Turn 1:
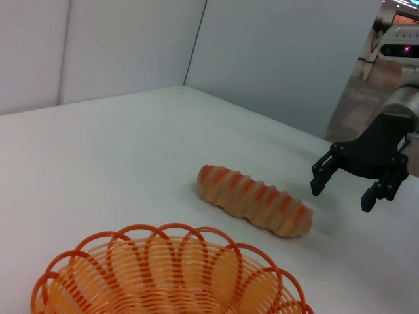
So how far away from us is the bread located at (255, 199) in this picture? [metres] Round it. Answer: 0.44
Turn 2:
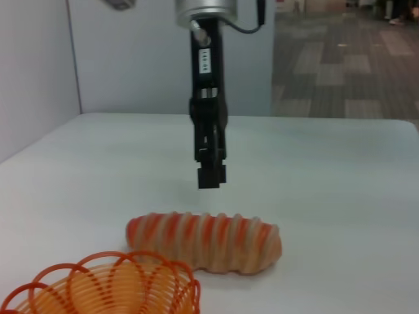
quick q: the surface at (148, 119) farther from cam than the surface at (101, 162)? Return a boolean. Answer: True
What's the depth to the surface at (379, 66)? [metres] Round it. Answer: 3.50
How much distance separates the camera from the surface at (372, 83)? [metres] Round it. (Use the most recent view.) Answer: 3.08
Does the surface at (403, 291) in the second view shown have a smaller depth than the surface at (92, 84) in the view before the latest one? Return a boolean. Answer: True
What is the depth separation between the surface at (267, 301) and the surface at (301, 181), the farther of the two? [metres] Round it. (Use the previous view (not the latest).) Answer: 0.29
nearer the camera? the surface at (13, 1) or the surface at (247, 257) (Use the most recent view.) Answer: surface at (247, 257)
